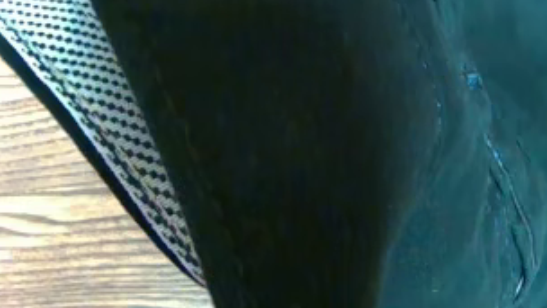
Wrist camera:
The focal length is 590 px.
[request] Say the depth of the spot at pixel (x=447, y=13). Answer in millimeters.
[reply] 226 mm
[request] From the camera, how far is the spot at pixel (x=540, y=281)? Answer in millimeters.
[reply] 256 mm
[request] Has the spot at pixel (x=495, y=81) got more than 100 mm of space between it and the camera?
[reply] yes
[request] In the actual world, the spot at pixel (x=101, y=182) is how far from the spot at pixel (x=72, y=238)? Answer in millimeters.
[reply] 28 mm
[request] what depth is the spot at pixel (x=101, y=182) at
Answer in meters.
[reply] 0.258 m
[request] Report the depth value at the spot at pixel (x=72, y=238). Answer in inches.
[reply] 10.4 in
